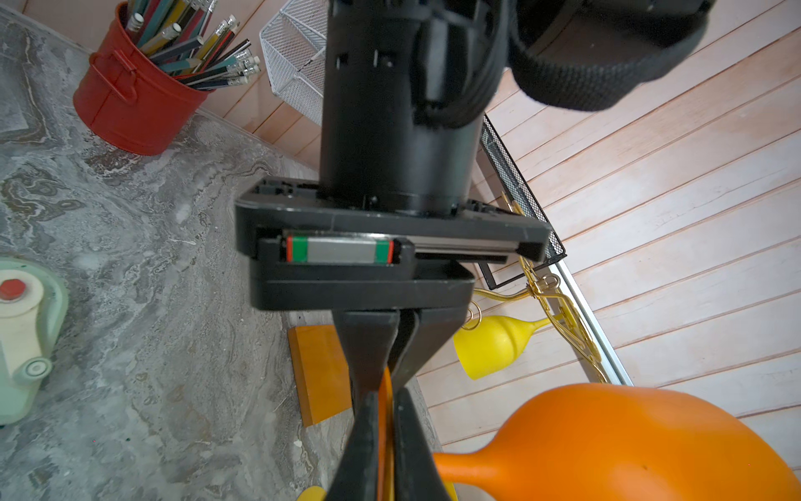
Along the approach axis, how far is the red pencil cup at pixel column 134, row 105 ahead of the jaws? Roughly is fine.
Along where the gripper points, the separation between its tips and the red pencil cup at pixel column 134, row 105 is 10 inches.
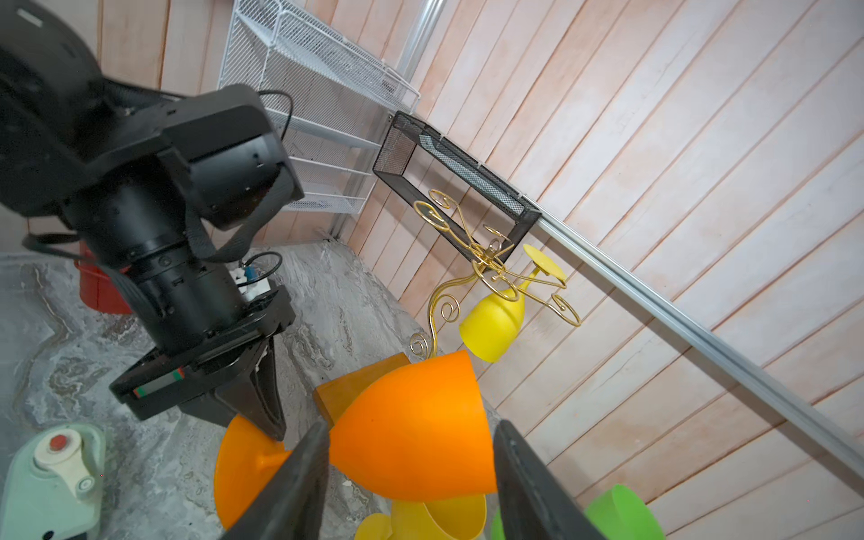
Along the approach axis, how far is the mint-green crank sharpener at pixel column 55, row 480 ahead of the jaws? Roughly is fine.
Along where the gripper points, the separation between its tips and the mint-green crank sharpener at pixel column 55, row 480 is 3 inches.
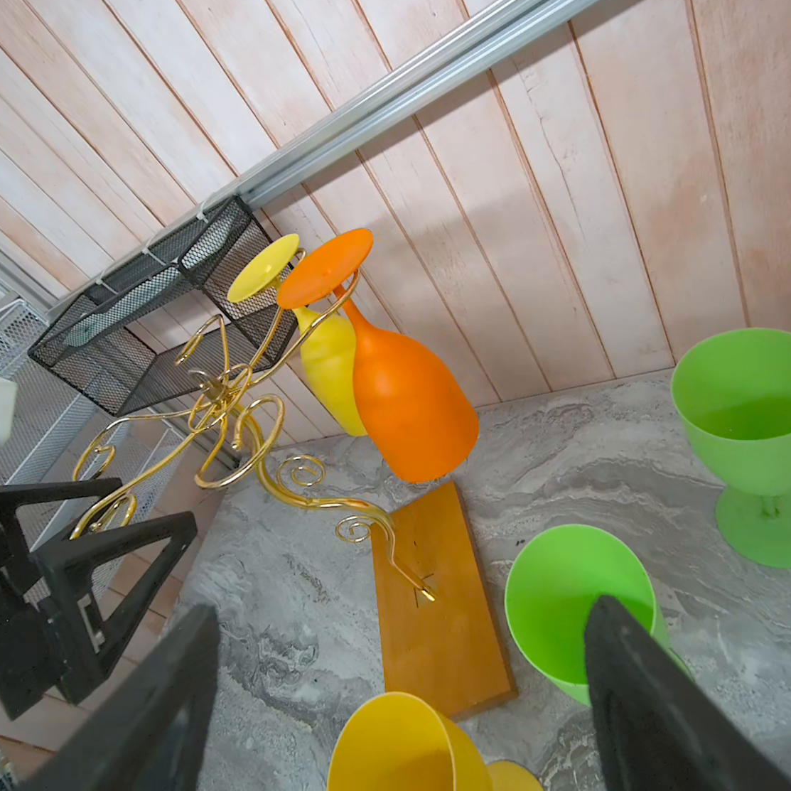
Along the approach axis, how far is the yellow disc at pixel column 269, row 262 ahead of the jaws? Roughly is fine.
Along where the gripper points, the separation between its tips and the yellow disc at pixel column 269, row 262 is 13 inches.
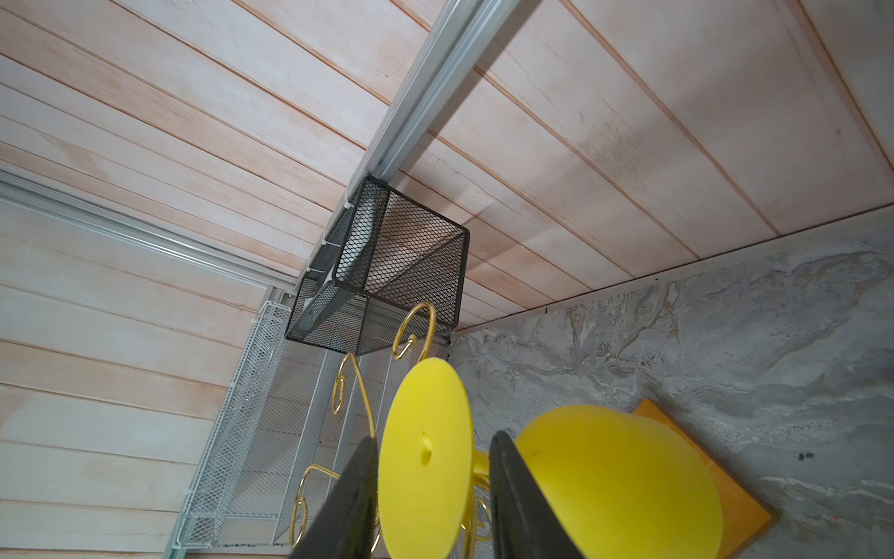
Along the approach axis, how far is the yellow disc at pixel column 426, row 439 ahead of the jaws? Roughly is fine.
Along where the gripper points, the separation between its tips and the yellow disc at pixel column 426, row 439 is 1 inch.
